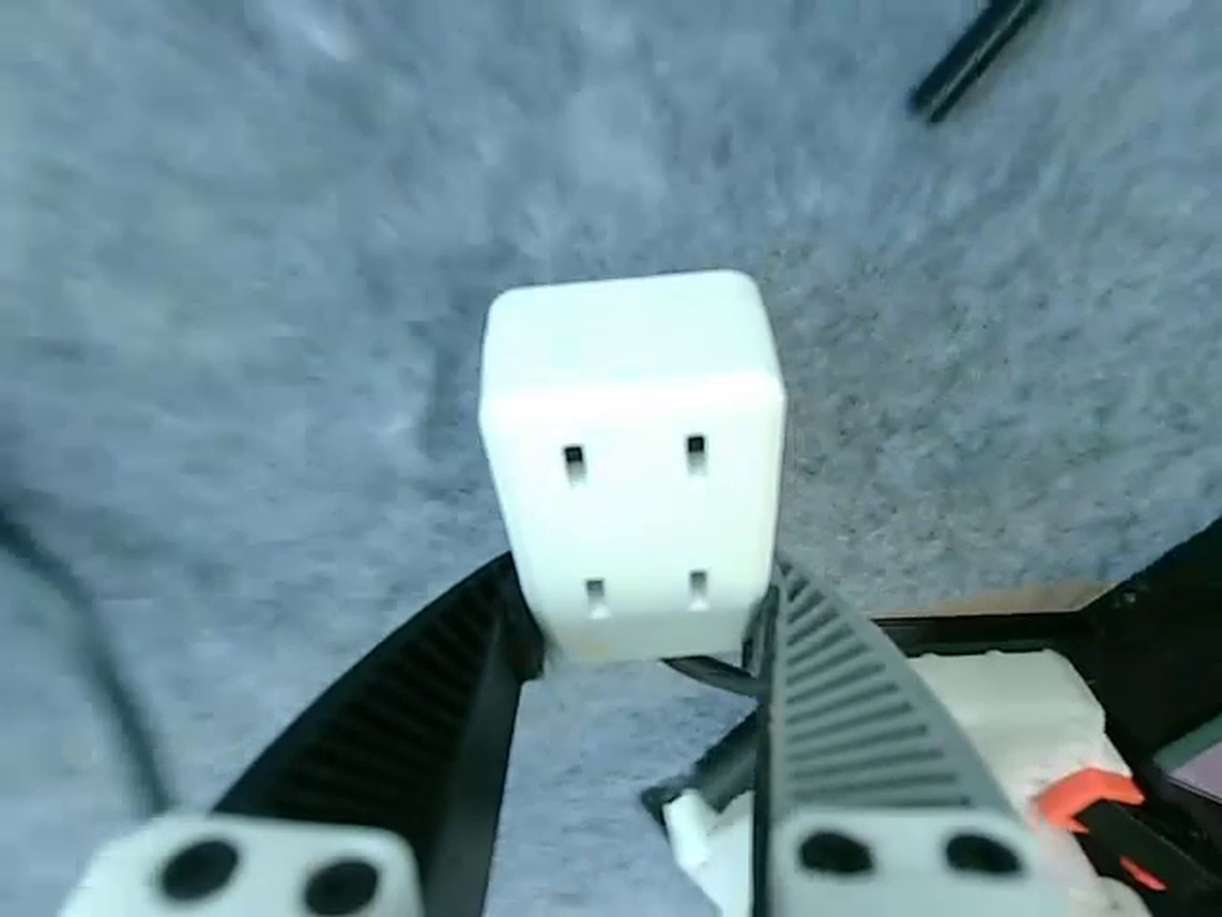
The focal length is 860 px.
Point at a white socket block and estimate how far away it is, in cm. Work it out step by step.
Pixel: (634, 392)
Endpoints: (496, 480), (781, 456)
Size in pixels = sqrt((781 - 496)^2 + (480 - 456)^2) = 286 px
Physical size ≈ 3.2 cm
Distance from the camera = focal length * physical size / size in pixels = 860 * 3.2 / 286 = 9.6 cm
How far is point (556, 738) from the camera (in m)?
0.178
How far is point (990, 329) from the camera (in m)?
0.134
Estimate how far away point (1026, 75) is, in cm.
11.2
